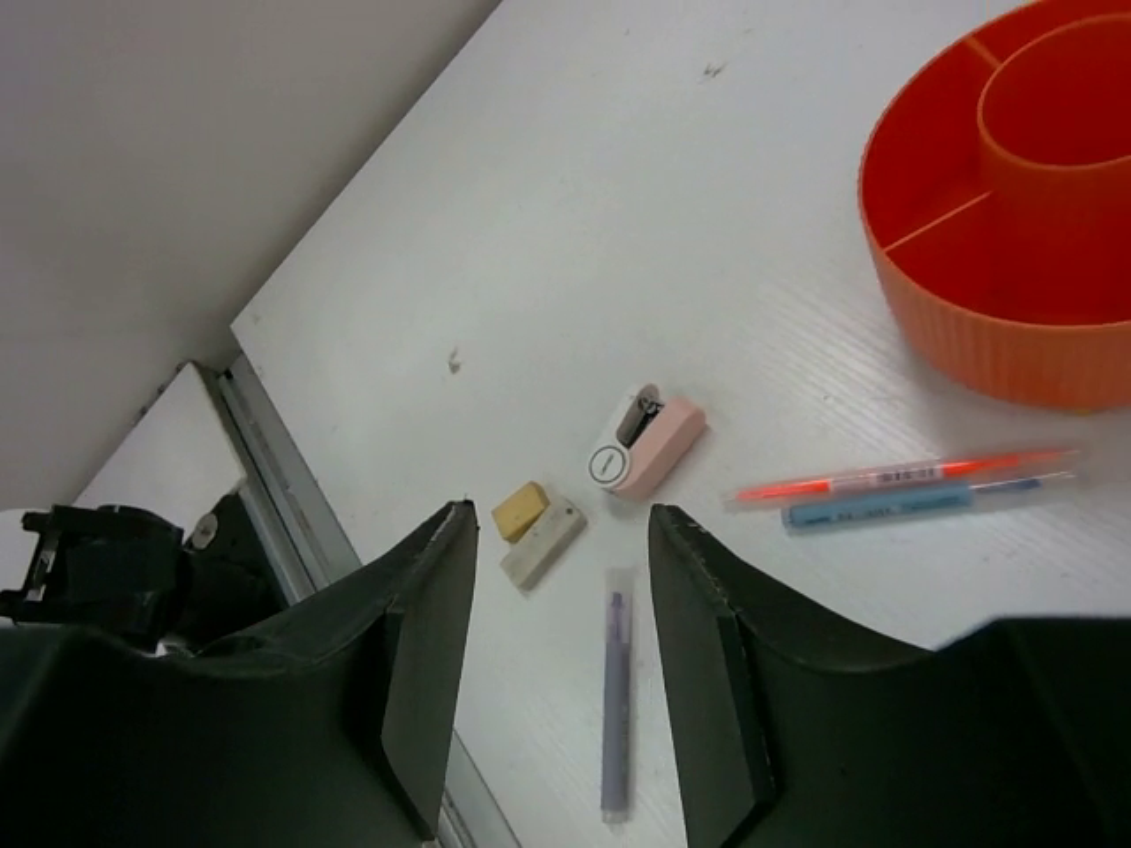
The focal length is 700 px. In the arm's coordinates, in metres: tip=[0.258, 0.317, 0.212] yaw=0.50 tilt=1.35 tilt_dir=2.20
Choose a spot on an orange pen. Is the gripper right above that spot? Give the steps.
Orange pen: pixel (932, 469)
Where the gripper would land: (796, 651)
Error right in the picture ≈ 0.072 m
Error up in the picture ≈ 0.071 m
Picture right, in the arm's axes = (cos(yaw), sin(yaw)) = (cos(0.50), sin(0.50)) = (0.878, 0.479)
Picture up, in the arm's axes = (-sin(yaw), cos(yaw)) = (-0.479, 0.878)
Move = error right · picture right + error up · picture up = 0.072 · (0.878, 0.479) + 0.071 · (-0.479, 0.878) = (0.029, 0.097) m
New position = tip + move = (0.258, 0.317) + (0.029, 0.097) = (0.287, 0.414) m
Distance to move = √(0.029² + 0.097²) = 0.101 m
Lined up (within 0.02 m)? 0.101 ≥ 0.02, so no
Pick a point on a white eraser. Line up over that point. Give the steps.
White eraser: pixel (532, 555)
Where the gripper would land: (796, 651)
Error right in the picture ≈ -0.134 m
Error up in the picture ≈ 0.059 m
Picture right, in the arm's axes = (cos(yaw), sin(yaw)) = (cos(0.50), sin(0.50)) = (0.878, 0.479)
Picture up, in the arm's axes = (-sin(yaw), cos(yaw)) = (-0.479, 0.878)
Move = error right · picture right + error up · picture up = -0.134 · (0.878, 0.479) + 0.059 · (-0.479, 0.878) = (-0.146, -0.012) m
New position = tip + move = (0.258, 0.317) + (-0.146, -0.012) = (0.112, 0.305) m
Distance to move = √((-0.146)² + (-0.012)²) = 0.146 m
Already lined up (within 0.02 m)? 0.146 ≥ 0.02, so no
